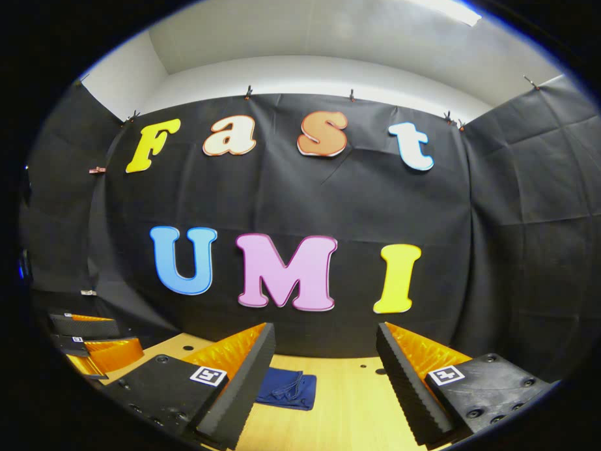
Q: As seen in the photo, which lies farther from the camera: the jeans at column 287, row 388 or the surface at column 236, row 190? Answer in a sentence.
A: Depth comparison of the jeans at column 287, row 388 and the surface at column 236, row 190: the farther is the surface at column 236, row 190.
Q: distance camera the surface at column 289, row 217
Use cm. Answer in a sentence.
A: The range from the camera to the surface at column 289, row 217 is 78.0 cm.
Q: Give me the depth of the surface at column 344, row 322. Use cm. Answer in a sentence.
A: The estimated depth of the surface at column 344, row 322 from the camera is 72.4 cm.
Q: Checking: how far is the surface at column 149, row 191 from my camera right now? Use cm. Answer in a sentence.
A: The depth at the surface at column 149, row 191 is 87.7 cm.
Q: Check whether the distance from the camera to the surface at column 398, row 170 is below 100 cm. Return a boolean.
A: True
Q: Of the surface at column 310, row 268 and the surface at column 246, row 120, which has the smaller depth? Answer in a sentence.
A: The surface at column 310, row 268 and the surface at column 246, row 120 differ in depth, and the closer of them is the surface at column 310, row 268.
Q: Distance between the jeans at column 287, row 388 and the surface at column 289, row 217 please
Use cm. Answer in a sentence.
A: The 3D distance between the jeans at column 287, row 388 and the surface at column 289, row 217 comes to 72.6 cm.
